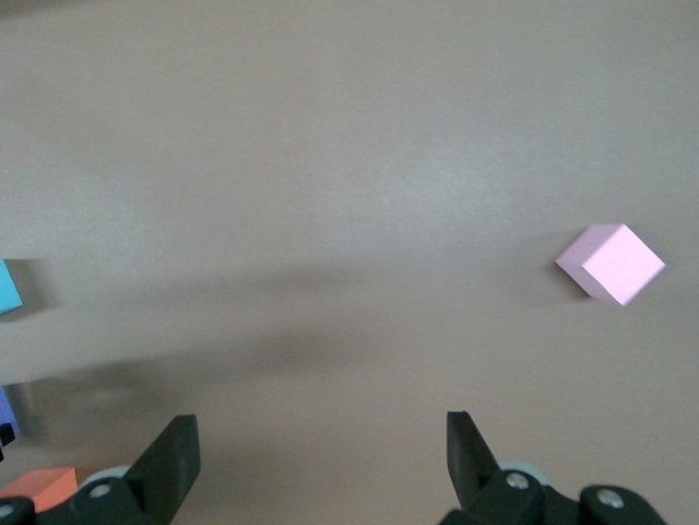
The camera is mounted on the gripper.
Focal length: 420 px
Tap the light blue block at [11, 300] on its side farthest from the pink block at [607, 261]. Does it scoot left or right as the camera sees it? Answer: right
Treating the picture as a map oriented with south at the top, which is further south: the light blue block at [11, 300] or the orange block at [49, 487]? Answer: the light blue block
Would lifting the orange block at [49, 487] straight up in the picture leave it on the left side of the image? Answer: yes
Turn this picture upside down. Is the pink block at [607, 261] then on the right or left of the orange block at [49, 487]? Answer: left
Moving the light blue block at [11, 300] the least distance sideways to touch a side border, which border, right or left, would it touch? Answer: left
